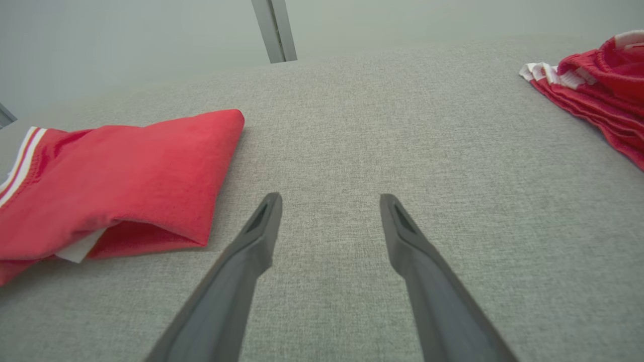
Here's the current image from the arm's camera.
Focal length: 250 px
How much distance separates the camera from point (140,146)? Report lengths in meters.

~0.183 m

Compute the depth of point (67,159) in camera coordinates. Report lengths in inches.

~7.4 in

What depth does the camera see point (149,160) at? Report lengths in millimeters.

~167 mm

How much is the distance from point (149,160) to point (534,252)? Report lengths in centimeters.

~23.9 cm

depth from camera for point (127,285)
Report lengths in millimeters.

~152 mm

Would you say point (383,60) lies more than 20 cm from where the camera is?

yes

